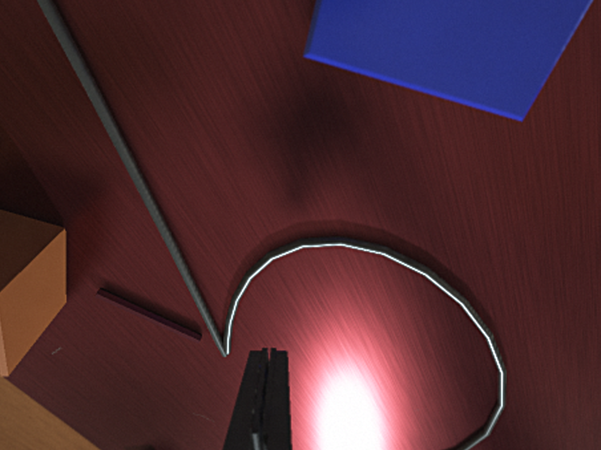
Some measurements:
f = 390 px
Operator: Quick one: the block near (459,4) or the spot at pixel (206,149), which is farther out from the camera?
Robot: The spot at pixel (206,149)
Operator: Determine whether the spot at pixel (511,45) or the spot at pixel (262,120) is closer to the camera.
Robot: The spot at pixel (511,45)
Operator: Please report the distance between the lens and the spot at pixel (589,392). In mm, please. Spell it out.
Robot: One hundred seventy-two millimetres
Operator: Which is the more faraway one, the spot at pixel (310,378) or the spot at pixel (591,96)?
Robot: The spot at pixel (310,378)
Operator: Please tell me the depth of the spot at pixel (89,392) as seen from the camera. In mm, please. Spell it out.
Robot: One hundred ninety millimetres
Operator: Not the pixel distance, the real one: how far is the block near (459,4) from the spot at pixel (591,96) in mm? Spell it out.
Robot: Seventy millimetres
